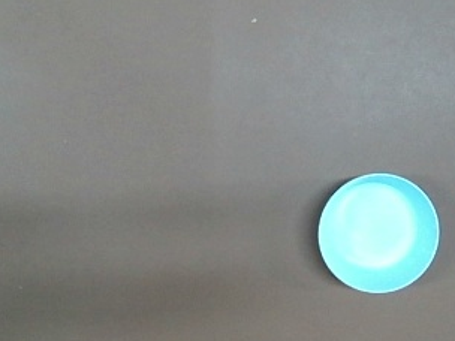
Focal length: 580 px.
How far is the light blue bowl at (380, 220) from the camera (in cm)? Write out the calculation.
Actual span ~ 12.0 cm
Edge pixels: (319, 233), (439, 233)
Span in pixels = 439 - 319 = 120 px
Depth = focal length * actual span / span in pixels = 580 * 12.0 / 120 = 58.0 cm
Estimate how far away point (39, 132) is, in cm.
60.4
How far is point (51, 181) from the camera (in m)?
0.609
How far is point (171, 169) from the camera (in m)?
0.607
